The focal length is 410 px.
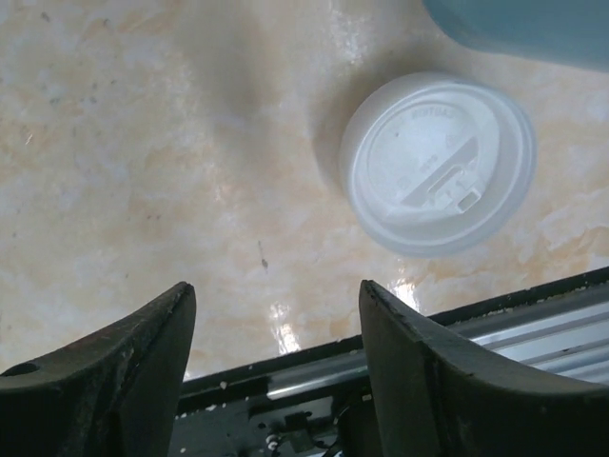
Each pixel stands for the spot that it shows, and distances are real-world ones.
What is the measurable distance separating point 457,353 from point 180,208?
0.204 metres

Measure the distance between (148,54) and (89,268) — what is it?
0.144 metres

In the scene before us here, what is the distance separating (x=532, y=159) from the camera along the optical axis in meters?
0.210

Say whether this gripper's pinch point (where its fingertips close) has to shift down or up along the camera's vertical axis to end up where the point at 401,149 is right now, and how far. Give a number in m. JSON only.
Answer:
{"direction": "up", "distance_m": 0.060}

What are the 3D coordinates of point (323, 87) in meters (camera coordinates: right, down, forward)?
(0.010, -0.078, 0.228)

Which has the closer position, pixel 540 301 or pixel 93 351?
pixel 93 351

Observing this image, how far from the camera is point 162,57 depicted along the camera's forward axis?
8.34 inches

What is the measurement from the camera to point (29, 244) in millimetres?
253

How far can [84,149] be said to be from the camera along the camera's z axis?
22.9cm

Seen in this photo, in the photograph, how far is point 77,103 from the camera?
0.217 m

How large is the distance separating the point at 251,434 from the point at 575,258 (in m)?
0.294

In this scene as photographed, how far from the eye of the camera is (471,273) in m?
0.302

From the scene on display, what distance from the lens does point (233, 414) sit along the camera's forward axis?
344mm

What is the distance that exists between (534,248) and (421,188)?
0.436 ft

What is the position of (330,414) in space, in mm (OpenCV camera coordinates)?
(21, 155, 342)

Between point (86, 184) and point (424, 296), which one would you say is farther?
point (424, 296)

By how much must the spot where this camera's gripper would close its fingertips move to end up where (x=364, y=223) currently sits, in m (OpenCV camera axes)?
(0.042, -0.024, 0.074)

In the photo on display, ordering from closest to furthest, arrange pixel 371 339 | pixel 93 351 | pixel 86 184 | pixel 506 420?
pixel 506 420 → pixel 93 351 → pixel 371 339 → pixel 86 184

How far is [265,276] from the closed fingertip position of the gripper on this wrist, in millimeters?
137

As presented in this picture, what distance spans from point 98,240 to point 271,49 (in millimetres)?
159

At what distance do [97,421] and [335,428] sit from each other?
12.36 inches

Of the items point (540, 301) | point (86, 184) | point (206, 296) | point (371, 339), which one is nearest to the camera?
point (371, 339)

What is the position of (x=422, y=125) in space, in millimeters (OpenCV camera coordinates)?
(57, -50, 202)

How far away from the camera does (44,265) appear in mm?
261

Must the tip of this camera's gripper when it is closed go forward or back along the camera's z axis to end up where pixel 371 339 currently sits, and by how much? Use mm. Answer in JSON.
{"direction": "back", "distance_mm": 20}

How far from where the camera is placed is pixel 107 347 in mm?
84
